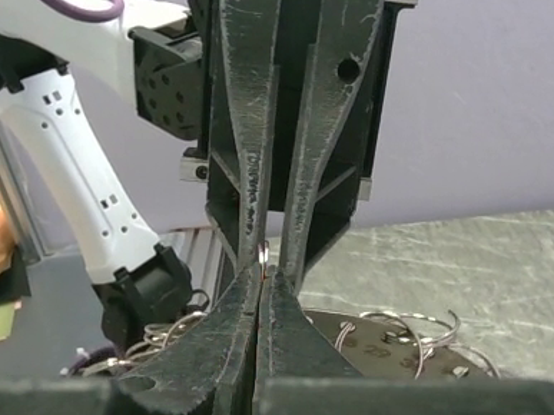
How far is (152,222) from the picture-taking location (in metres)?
0.878

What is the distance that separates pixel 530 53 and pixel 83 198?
0.593 m

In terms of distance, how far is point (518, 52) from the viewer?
0.738 meters

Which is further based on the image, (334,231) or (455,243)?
(455,243)

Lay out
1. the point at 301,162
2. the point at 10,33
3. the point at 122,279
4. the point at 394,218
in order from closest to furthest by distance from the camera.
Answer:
1. the point at 301,162
2. the point at 10,33
3. the point at 122,279
4. the point at 394,218

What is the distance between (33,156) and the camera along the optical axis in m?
0.513

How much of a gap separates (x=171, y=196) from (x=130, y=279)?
34.0cm

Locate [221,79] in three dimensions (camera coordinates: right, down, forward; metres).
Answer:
(-0.021, -0.047, 0.208)

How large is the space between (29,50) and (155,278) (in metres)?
0.232

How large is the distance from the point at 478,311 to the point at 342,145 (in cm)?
49.7

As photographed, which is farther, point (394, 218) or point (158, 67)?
point (394, 218)

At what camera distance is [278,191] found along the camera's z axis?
0.182 m

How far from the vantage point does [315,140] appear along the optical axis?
0.175m

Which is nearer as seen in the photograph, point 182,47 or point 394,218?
point 182,47

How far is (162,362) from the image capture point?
8.4 centimetres

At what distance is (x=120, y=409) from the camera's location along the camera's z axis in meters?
0.036

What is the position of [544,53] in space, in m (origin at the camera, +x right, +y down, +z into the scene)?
(0.356, -0.204, 0.740)

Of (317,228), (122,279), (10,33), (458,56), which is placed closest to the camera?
(317,228)

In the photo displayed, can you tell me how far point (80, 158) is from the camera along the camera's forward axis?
0.512m

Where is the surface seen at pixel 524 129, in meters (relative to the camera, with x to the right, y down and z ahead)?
(0.351, -0.111, 0.791)

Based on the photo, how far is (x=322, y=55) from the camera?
185 mm

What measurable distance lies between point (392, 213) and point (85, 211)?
489 mm

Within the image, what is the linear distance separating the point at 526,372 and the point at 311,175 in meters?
0.485
